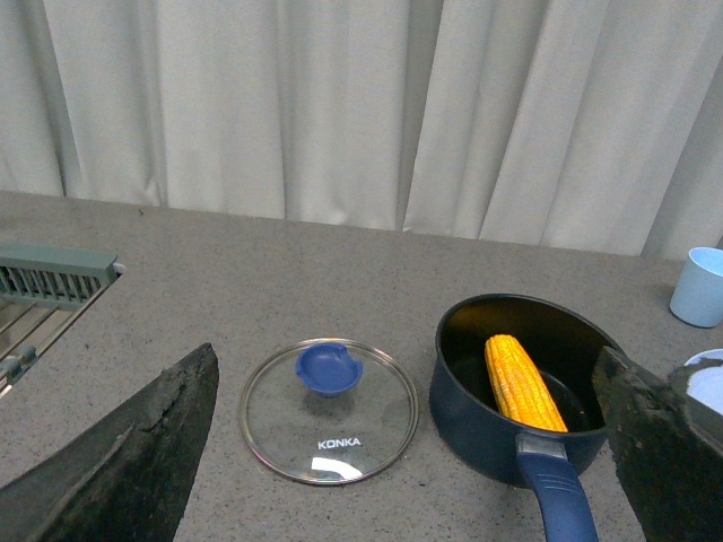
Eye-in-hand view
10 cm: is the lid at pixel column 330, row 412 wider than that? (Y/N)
Y
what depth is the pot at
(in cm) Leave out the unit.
31.7
